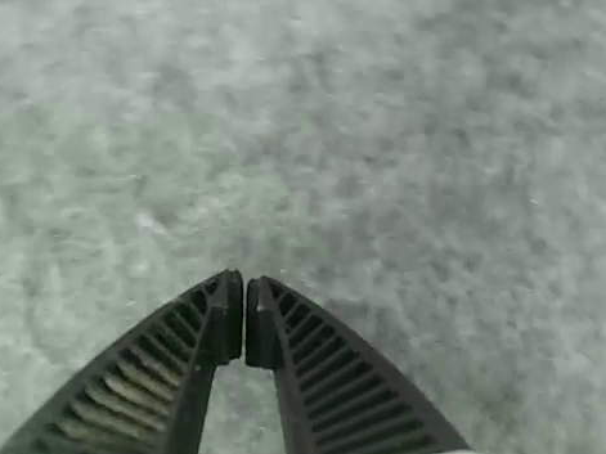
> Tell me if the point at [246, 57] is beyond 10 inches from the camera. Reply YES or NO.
NO
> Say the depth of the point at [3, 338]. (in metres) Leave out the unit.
0.135
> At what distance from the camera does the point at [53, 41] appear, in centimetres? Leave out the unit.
14.2
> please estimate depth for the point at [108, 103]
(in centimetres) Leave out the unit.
14.2
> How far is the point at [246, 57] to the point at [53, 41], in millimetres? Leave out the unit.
48
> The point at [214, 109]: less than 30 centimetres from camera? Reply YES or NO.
YES
